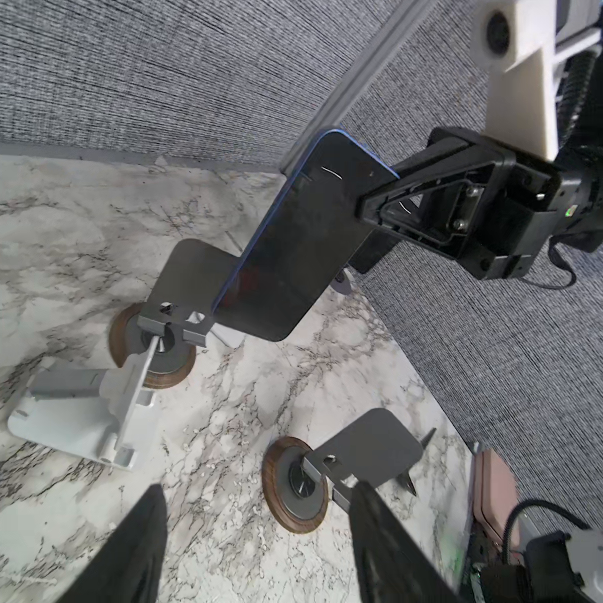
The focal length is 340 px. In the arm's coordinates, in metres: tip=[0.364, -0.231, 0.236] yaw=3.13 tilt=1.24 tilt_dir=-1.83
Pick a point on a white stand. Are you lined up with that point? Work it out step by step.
White stand: pixel (87, 413)
Where the gripper would land if it went straight down: (67, 573)
Error right in the image: about -0.019 m (measured in the arm's xy plane; from this camera angle, the point appears right of the landing spot)
Error up in the image: about 0.100 m
Image right, in the arm's axes = (cos(yaw), sin(yaw)) = (cos(3.13), sin(3.13)) = (-1.000, 0.012)
Image up, in the arm's axes = (-sin(yaw), cos(yaw)) = (-0.012, -1.000)
Move = error right * image right + error up * image up = -0.019 * (-1.000, 0.012) + 0.100 * (-0.012, -1.000) = (0.018, -0.100) m
New position = tip + move = (0.364, -0.231) + (0.018, -0.100) = (0.382, -0.331) m
Length of the move = sqrt(0.018^2 + (-0.100)^2) = 0.102 m
Lined up (within 0.02 m)? 0.102 >= 0.02, so no
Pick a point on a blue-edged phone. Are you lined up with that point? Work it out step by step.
Blue-edged phone: pixel (308, 237)
Where the gripper would land if it went straight down: (67, 573)
Error right in the image: about 0.057 m
Error up in the image: about 0.164 m
Image right, in the arm's axes = (cos(yaw), sin(yaw)) = (cos(3.13), sin(3.13)) = (-1.000, 0.012)
Image up, in the arm's axes = (-sin(yaw), cos(yaw)) = (-0.012, -1.000)
Move = error right * image right + error up * image up = 0.057 * (-1.000, 0.012) + 0.164 * (-0.012, -1.000) = (-0.059, -0.163) m
New position = tip + move = (0.364, -0.231) + (-0.059, -0.163) = (0.305, -0.394) m
Length of the move = sqrt((-0.059)^2 + (-0.163)^2) = 0.173 m
Lined up (within 0.02 m)? 0.173 >= 0.02, so no
